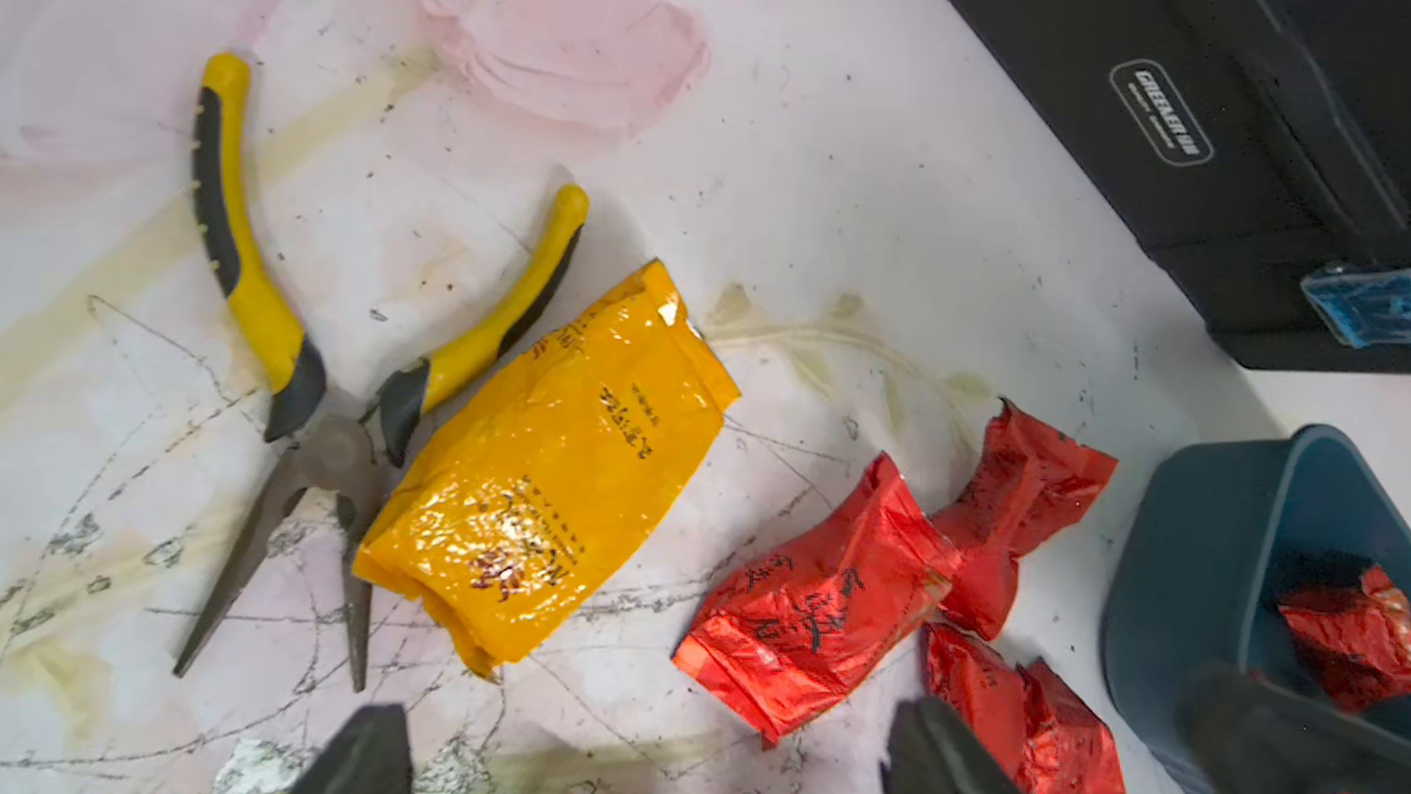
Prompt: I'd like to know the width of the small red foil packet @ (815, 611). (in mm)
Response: 49 mm

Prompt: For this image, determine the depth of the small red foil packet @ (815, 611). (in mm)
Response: 264 mm

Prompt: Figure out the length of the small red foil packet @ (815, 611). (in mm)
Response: 91 mm

